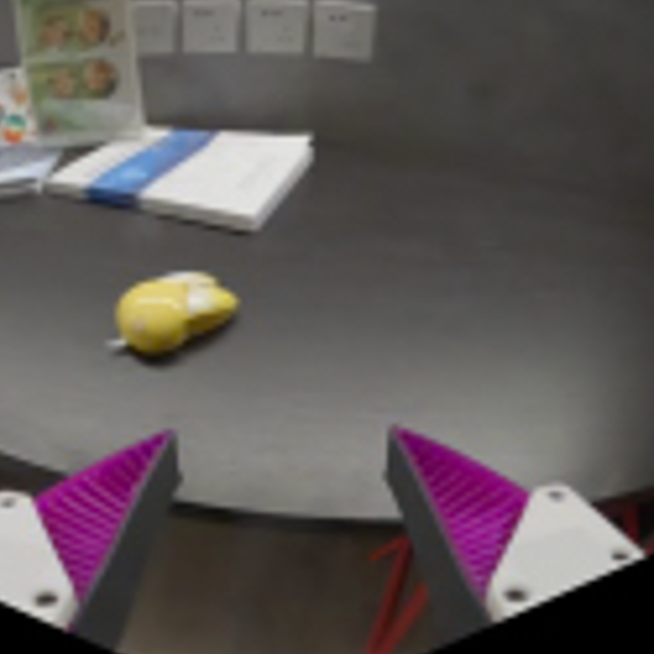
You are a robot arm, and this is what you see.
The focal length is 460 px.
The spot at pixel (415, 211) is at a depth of 54.3 cm.
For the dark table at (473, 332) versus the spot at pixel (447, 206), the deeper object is the spot at pixel (447, 206).
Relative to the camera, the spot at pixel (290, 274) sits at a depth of 42.0 cm.
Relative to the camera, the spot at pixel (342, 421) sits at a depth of 30.2 cm.
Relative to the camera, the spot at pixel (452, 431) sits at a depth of 30.1 cm.
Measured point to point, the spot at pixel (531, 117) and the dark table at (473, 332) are 49.3 cm apart.
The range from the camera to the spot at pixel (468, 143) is 69.2 cm.
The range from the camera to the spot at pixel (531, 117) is 65.7 cm.
